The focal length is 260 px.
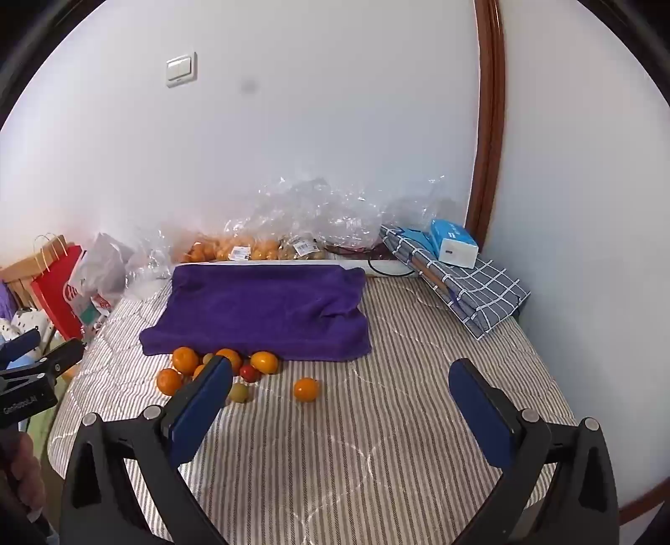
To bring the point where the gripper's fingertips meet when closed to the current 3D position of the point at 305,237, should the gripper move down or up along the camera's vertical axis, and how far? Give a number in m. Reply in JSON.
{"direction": "up", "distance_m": 0.148}

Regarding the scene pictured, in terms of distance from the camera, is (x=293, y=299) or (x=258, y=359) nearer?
(x=258, y=359)

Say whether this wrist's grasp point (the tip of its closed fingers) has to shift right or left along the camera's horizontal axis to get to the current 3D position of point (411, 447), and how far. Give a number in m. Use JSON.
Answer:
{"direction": "right", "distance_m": 0.085}

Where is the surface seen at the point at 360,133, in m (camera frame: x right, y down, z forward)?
(0.049, -0.370, 0.553)

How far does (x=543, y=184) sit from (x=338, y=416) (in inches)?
23.58

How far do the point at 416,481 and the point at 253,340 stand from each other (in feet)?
0.956

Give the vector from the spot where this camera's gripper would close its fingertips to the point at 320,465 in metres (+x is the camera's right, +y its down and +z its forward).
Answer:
(-0.024, 0.171, 0.115)

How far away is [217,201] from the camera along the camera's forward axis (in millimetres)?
607

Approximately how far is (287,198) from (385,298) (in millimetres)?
344

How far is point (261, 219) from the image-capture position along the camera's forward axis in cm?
62.0

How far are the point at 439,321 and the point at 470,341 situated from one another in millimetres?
70

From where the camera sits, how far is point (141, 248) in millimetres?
468

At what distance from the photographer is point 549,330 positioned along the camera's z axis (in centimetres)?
41.2

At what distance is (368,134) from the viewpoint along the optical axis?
0.555 metres

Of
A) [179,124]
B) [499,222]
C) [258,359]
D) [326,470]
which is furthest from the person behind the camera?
[499,222]

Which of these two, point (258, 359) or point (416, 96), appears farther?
point (416, 96)

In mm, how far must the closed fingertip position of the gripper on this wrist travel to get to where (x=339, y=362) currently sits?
258

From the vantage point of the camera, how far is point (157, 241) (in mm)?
472

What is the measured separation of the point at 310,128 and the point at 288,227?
255mm

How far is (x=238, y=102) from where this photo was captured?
1.549 feet

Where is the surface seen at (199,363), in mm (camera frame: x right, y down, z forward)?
(-215, 120, 338)

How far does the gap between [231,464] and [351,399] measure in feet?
0.592

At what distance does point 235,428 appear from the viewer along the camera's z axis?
0.895ft

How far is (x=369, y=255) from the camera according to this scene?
57.8cm

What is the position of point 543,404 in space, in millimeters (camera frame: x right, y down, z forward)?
(324, 191, 281)

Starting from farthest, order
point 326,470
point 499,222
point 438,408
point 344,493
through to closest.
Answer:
point 499,222, point 438,408, point 326,470, point 344,493

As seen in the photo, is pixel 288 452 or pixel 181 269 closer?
pixel 288 452
